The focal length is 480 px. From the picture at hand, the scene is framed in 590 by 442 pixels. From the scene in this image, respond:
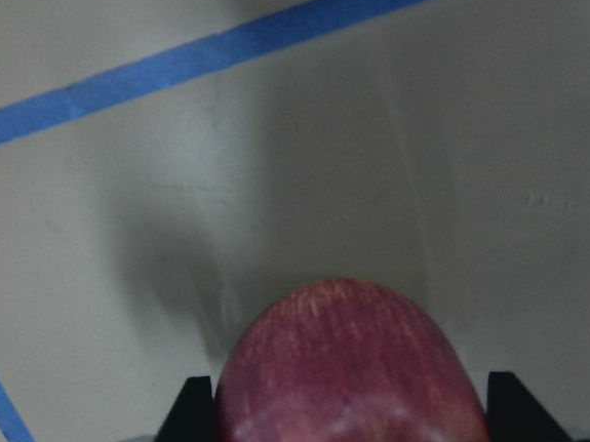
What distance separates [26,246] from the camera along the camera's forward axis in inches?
6.23

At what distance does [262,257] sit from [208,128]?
1.78 inches

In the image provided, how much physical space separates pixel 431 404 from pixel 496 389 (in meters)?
0.028

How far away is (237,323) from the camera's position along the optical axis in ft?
0.544

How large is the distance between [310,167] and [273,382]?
6.5cm

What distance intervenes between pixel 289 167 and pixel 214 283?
4.7 centimetres

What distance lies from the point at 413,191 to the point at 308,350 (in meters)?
0.061

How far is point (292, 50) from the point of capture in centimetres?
14.1

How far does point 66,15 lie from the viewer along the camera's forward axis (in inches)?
5.46

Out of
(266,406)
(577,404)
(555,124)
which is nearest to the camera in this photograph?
(266,406)

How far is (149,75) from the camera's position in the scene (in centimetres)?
14.3

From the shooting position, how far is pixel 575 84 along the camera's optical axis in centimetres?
14.2

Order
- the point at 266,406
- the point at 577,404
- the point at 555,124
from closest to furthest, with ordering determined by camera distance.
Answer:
the point at 266,406, the point at 555,124, the point at 577,404

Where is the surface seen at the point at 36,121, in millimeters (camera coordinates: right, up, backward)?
(-79, 30, -147)

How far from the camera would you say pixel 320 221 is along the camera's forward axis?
0.155m

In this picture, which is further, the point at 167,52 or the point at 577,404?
the point at 577,404

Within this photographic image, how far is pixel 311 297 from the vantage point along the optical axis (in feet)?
0.495

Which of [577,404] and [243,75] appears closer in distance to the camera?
[243,75]

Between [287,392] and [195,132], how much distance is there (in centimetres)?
8.1

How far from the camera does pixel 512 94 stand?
144mm

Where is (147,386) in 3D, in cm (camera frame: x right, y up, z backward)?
(-5.3, -5.9, -17.3)

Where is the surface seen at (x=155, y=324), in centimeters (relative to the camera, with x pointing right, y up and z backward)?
(-4.8, -3.6, -16.6)
